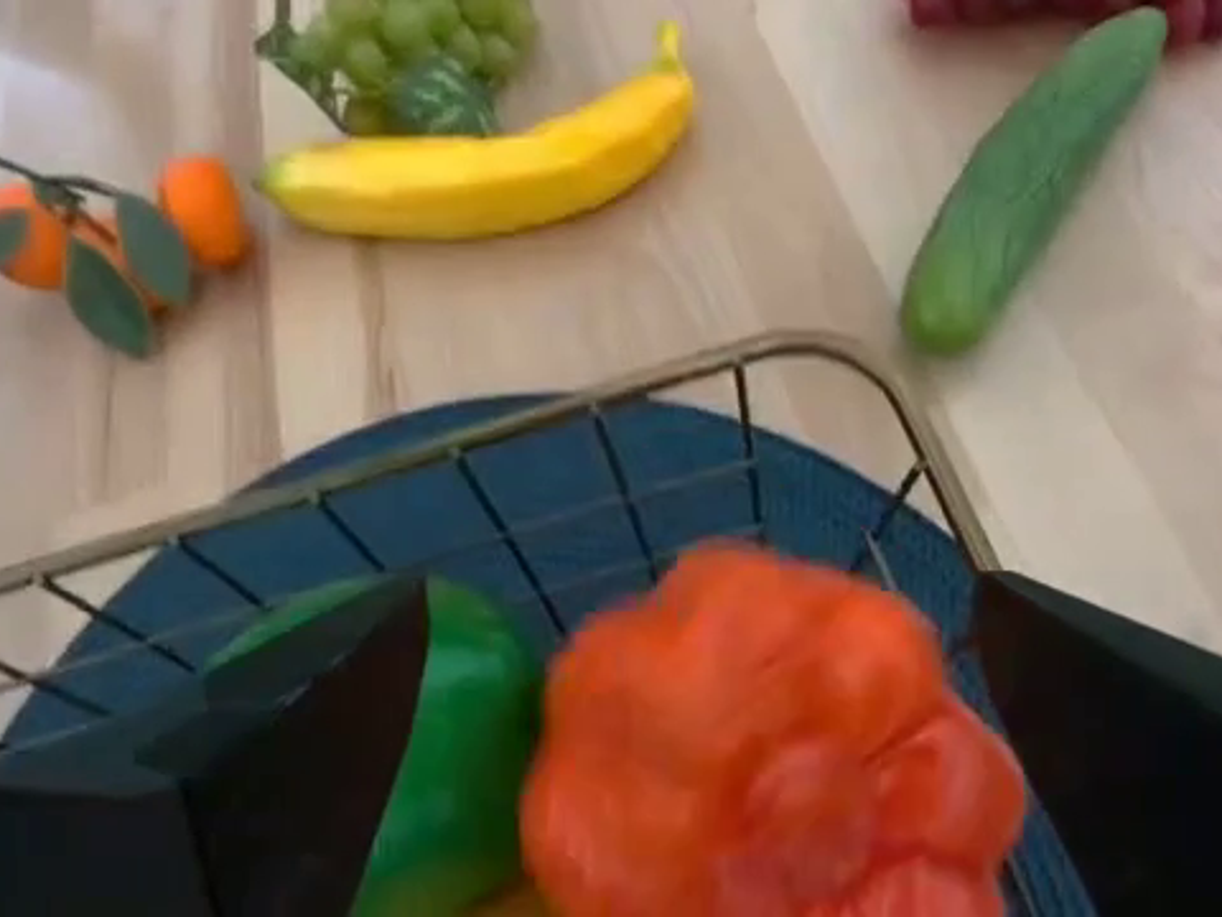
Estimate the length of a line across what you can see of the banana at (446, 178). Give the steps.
Actual size ≈ 16.6 cm
Endpoints: (310, 225), (693, 94)
Size in pixels = √((693 − 310)² + (225 − 94)²) = 405 px
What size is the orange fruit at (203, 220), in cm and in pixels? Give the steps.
Actual size ≈ 4.4 cm
Endpoints: (187, 158), (217, 269)
Size in pixels = √((217 − 187)² + (269 − 158)²) = 115 px
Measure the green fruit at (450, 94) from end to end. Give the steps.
Actual size ≈ 4.0 cm
Endpoints: (390, 94), (487, 94)
Size in pixels = 487 − 390 = 97 px
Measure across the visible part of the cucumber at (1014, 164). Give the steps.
Actual size ≈ 3.6 cm
Endpoints: (979, 142), (1072, 201)
Size in pixels = √((1072 − 979)² + (201 − 142)²) = 110 px
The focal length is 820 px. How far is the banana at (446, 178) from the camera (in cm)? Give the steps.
Distance = focal length × actual size / size in pixels = 820 × 16.6 / 405 = 33.6 cm
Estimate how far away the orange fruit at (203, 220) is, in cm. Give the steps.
Distance = focal length × actual size / size in pixels = 820 × 4.4 / 115 = 31.4 cm
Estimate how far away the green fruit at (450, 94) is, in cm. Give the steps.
Distance = focal length × actual size / size in pixels = 820 × 4.0 / 97 = 33.8 cm
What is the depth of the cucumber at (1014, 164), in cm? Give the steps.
Distance = focal length × actual size / size in pixels = 820 × 3.6 / 110 = 26.8 cm
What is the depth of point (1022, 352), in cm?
28.1
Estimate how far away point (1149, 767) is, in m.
0.076
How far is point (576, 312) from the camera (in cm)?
31.7
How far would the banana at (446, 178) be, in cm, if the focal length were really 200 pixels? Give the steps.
Distance = focal length × actual size / size in pixels = 200 × 16.6 / 405 = 8.2 cm
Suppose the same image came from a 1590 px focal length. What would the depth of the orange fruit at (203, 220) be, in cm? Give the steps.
Distance = focal length × actual size / size in pixels = 1590 × 4.4 / 115 = 60.8 cm
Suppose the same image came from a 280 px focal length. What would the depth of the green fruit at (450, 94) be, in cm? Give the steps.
Distance = focal length × actual size / size in pixels = 280 × 4.0 / 97 = 11.5 cm
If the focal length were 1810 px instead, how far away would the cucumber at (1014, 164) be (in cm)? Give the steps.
Distance = focal length × actual size / size in pixels = 1810 × 3.6 / 110 = 59.2 cm
